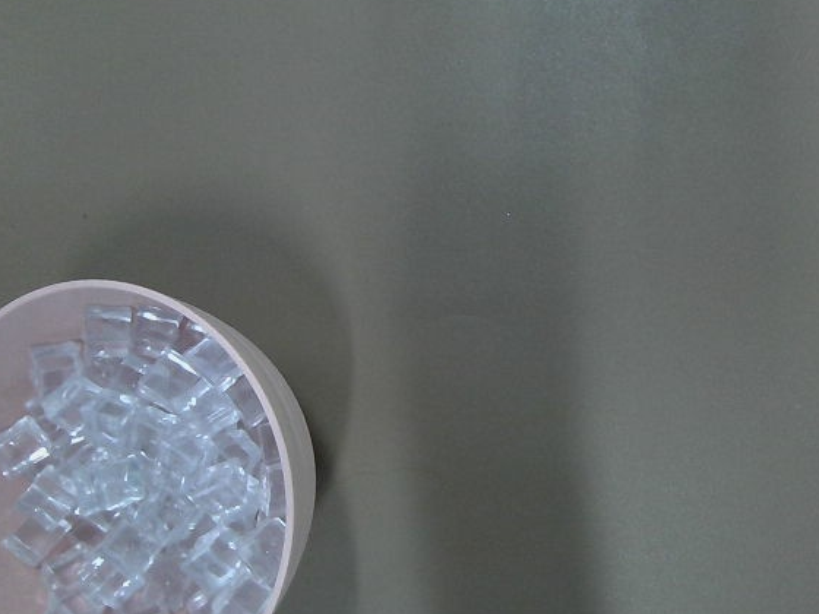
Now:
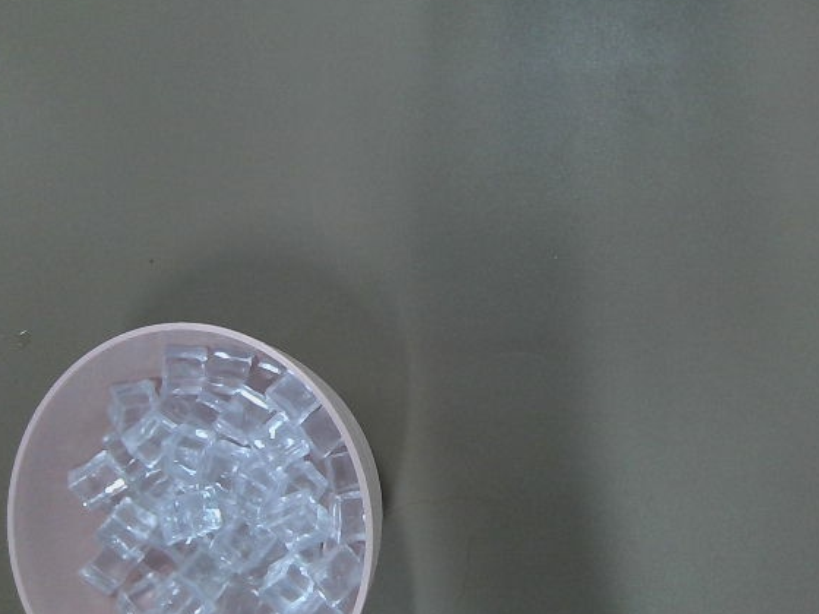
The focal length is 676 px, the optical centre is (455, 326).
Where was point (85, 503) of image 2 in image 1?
[5, 472]
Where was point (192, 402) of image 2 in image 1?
[117, 366]
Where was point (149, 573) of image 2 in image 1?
[77, 545]
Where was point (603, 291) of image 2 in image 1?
[558, 253]
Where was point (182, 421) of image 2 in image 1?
[107, 385]
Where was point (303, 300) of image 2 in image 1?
[242, 259]
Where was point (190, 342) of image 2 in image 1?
[113, 302]
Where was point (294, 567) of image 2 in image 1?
[220, 542]
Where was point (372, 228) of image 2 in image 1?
[315, 183]
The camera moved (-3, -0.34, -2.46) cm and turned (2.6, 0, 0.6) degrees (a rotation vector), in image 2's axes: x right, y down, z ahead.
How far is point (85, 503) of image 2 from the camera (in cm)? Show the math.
Match in image 1: (5, 472)
Lens distortion: small
Corrected for the turn = (5, 472) rotated by (-2.6, 0, -0.6) degrees = (2, 509)
Parallax in x = 2 - 85 = -83 px
Pixels from centre = 2 - 455 = -453 px
Depth = (focal length × move right - pixels from centre × move ahead) / parallax = (676 × (-3) - (-453) × (-2.46)) / (-83) = (-2028 - 1114.38) / (-83) = -3142.38 / (-83) = 37.9 cm
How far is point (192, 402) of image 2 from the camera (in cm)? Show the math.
Match in image 1: (117, 366)
Lens distortion: small
Corrected for the turn = (117, 366) rotated by (-2.6, 0, -0.6) degrees = (116, 400)
Parallax in x = 116 - 192 = -76 px
Pixels from centre = 116 - 455 = -339 px
Depth = (focal length × move right - pixels from centre × move ahead) / parallax = (676 × (-3) - (-339) × (-2.46)) / (-76) = (-2028 - 833.94) / (-76) = -2861.94 / (-76) = 37.7 cm
